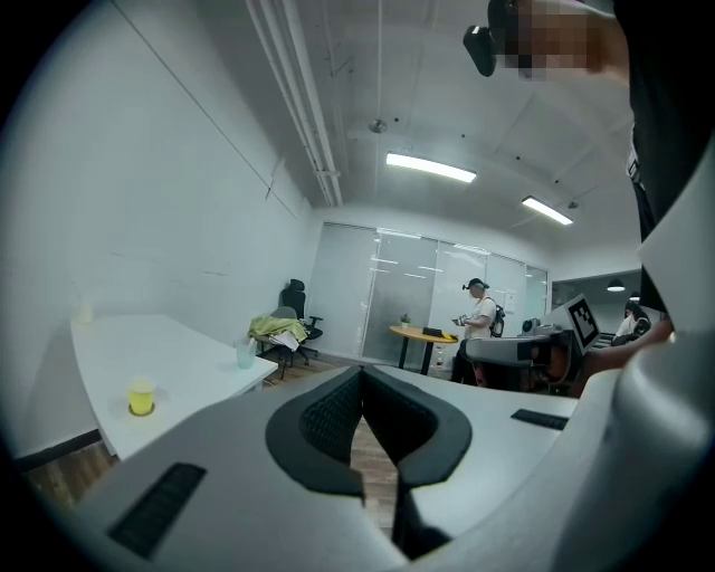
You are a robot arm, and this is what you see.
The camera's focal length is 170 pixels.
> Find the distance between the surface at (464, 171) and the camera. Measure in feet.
5.3
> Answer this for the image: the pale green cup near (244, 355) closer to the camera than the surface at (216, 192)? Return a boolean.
True
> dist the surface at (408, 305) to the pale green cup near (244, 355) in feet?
8.5
